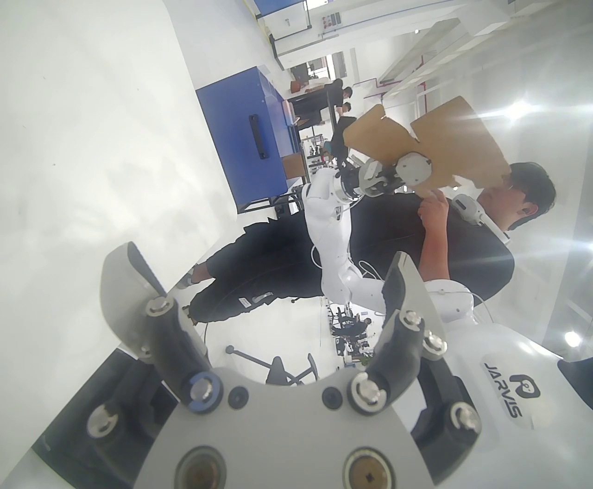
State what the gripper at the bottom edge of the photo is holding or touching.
The gripper is open and isn't holding anything.
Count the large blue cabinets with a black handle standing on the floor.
There is one large blue cabinet with a black handle.
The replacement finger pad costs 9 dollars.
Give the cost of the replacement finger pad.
9 dollars
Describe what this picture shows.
A sideways view from a robot's gripper shows a white robot arm and a person in dark clothes by a piece of brown cardboard, in a bright room with a blue cabinet.
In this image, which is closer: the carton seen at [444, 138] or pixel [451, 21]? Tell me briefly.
The carton seen at [444, 138].
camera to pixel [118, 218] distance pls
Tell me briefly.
I'd estimate 316 mm.
